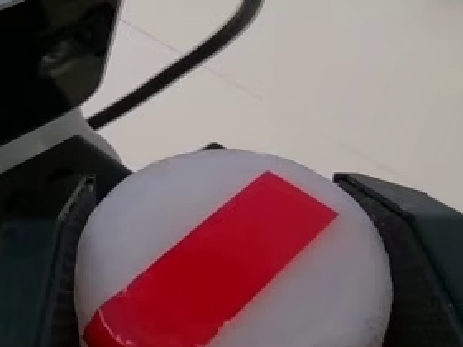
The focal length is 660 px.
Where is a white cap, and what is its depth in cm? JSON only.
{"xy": [235, 285], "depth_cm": 7.4}
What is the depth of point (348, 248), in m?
0.08
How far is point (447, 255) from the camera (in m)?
0.07
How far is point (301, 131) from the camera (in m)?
0.40
